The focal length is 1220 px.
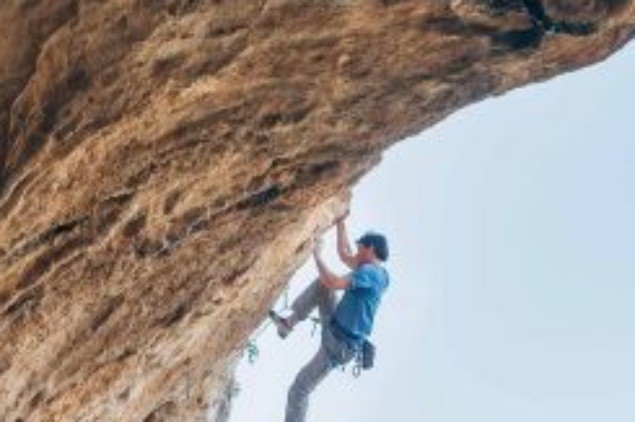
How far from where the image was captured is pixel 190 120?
933cm

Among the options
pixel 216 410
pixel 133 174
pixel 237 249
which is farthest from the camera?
pixel 216 410

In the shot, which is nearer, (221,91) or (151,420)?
(221,91)

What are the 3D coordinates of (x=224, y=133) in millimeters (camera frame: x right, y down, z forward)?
(-731, -615, 9751)

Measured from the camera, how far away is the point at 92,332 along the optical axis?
11298 mm

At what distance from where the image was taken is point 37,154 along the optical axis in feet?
26.8

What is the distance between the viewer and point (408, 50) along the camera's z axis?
31.1 ft

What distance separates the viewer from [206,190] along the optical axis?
10467 millimetres

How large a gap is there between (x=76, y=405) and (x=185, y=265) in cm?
196

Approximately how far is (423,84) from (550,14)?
1.30 meters

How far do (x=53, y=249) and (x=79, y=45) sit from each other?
2266 mm

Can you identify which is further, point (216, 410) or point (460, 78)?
point (216, 410)

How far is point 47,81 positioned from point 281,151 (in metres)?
2.91

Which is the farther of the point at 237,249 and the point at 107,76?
the point at 237,249

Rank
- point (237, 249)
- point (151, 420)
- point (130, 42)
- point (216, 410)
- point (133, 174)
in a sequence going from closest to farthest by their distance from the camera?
point (130, 42) < point (133, 174) < point (237, 249) < point (151, 420) < point (216, 410)

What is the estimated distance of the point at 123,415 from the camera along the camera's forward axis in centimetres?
1356

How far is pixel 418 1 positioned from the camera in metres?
8.79

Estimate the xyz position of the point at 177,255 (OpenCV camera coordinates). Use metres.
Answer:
(-1.26, 0.40, 11.20)

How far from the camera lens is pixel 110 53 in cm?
807

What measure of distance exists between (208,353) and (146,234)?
416 centimetres

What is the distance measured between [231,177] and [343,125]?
1.05m

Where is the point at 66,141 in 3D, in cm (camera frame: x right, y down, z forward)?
(-167, -47, 833)

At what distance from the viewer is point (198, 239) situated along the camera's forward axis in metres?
11.2
